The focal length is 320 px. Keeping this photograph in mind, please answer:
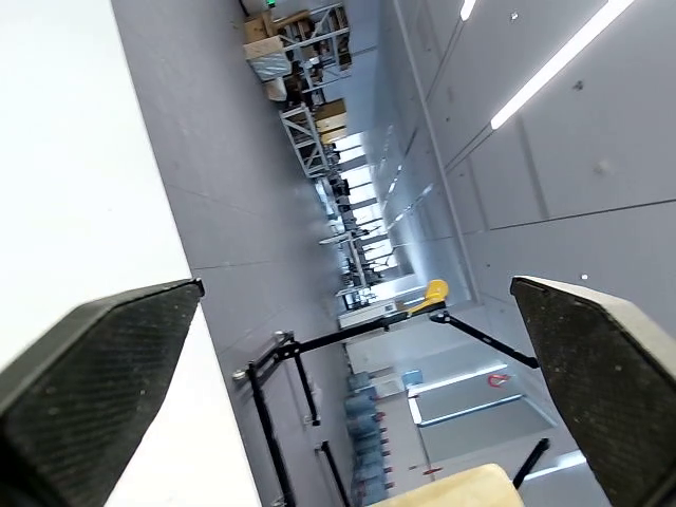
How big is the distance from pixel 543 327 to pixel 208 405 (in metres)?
0.319

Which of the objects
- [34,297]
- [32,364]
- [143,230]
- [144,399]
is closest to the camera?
[32,364]

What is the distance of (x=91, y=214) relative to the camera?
242mm

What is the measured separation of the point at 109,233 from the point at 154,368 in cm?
23.1

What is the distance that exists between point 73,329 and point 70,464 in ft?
0.076

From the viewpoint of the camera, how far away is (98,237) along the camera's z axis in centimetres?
24.2

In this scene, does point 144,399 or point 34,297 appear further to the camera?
point 34,297

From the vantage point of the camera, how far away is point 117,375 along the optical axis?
0.217 ft

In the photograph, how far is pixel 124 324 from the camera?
2.62 inches

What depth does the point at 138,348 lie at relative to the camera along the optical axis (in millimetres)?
72

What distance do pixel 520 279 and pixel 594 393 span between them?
0.036 metres

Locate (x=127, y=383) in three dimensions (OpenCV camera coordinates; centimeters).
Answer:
(-4.8, 2.5, 6.9)

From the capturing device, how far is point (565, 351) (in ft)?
0.248

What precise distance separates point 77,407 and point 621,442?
0.334 ft

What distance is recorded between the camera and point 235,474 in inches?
12.64

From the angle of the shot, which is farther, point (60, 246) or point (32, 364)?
point (60, 246)

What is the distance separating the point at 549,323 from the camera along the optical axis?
0.266 feet

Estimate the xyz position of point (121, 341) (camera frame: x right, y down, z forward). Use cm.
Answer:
(-4.7, 1.5, 6.6)

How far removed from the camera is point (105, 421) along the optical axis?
6.3 centimetres

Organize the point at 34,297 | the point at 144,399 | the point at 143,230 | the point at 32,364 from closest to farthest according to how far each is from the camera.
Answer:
the point at 32,364
the point at 144,399
the point at 34,297
the point at 143,230

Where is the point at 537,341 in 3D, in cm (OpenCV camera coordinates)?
(5.2, 2.0, 8.9)

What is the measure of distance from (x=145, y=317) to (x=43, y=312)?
0.576 ft

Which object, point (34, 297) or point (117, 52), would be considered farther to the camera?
point (117, 52)
